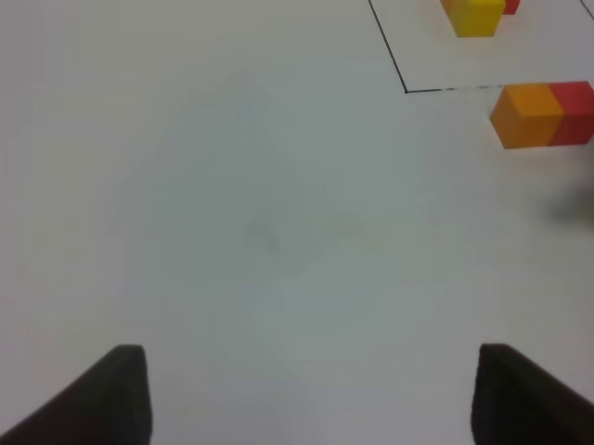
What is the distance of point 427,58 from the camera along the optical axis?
575 mm

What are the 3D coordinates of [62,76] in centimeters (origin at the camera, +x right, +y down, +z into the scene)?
(-21.9, -13.5, 53.6)

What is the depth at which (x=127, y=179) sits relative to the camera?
1.523ft

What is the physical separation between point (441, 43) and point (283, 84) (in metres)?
0.18

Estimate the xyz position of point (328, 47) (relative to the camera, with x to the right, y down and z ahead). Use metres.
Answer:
(0.033, -0.176, 0.579)

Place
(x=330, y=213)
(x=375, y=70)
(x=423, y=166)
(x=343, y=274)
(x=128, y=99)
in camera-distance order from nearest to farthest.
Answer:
(x=343, y=274) → (x=330, y=213) → (x=423, y=166) → (x=128, y=99) → (x=375, y=70)

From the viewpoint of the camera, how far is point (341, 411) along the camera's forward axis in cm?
35.7

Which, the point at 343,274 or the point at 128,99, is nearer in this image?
the point at 343,274

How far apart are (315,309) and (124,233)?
157 millimetres

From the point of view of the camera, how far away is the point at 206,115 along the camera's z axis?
0.51 metres

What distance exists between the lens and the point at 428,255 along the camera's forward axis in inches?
16.97

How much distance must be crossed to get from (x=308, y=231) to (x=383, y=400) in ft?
0.46

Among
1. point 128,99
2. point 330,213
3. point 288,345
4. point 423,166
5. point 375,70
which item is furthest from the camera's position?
point 375,70

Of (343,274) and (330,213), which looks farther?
(330,213)

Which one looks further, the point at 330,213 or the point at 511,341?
the point at 330,213

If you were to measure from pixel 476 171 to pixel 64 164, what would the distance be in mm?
346

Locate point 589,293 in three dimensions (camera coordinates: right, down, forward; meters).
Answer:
(0.214, 0.054, 0.416)

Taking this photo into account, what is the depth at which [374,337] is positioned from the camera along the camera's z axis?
0.39 metres

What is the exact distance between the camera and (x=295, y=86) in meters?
0.54

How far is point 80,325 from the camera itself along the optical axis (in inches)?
15.14

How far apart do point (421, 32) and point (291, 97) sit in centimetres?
17.4

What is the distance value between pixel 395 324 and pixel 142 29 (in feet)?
1.31

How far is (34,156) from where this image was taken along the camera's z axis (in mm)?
475
